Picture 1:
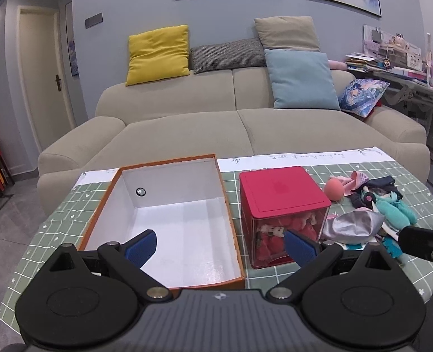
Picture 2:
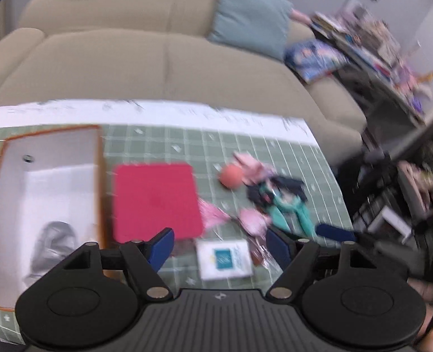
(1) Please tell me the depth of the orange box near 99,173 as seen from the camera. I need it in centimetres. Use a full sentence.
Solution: The orange box near 99,173 is at a depth of 28.9 cm.
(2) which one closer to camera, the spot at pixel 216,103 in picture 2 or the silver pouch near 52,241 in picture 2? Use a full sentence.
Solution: Of the spot at pixel 216,103 in picture 2 and the silver pouch near 52,241 in picture 2, the lower depth value goes to the silver pouch near 52,241 in picture 2.
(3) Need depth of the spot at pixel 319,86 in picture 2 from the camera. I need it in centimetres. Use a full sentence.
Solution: The estimated depth of the spot at pixel 319,86 in picture 2 from the camera is 99.1 cm.
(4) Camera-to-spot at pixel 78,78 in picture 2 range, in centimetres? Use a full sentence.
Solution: The spot at pixel 78,78 in picture 2 has a depth from the camera of 54.8 cm.
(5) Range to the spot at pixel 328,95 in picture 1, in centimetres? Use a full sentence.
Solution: The camera sees the spot at pixel 328,95 in picture 1 at a depth of 112.2 cm.
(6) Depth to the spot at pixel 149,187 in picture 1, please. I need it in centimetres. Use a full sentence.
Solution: The estimated depth of the spot at pixel 149,187 in picture 1 from the camera is 46.8 cm.
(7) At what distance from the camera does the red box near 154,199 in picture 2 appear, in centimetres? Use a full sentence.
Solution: The red box near 154,199 in picture 2 lies at roughly 28.3 cm from the camera.
